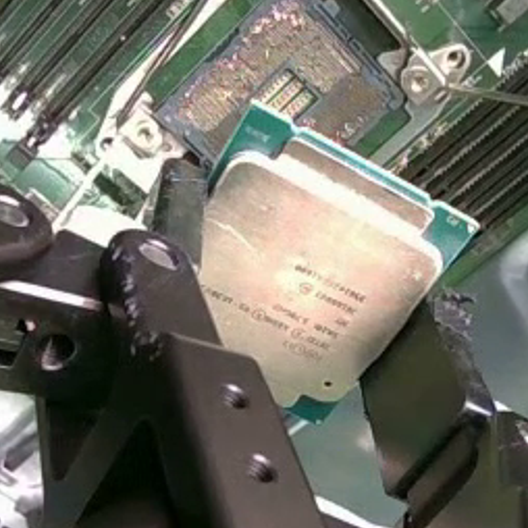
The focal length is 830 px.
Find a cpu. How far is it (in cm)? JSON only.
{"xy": [317, 235], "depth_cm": 13.8}
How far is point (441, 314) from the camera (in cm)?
14.4
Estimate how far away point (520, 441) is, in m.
0.117
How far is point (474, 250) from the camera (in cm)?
28.0
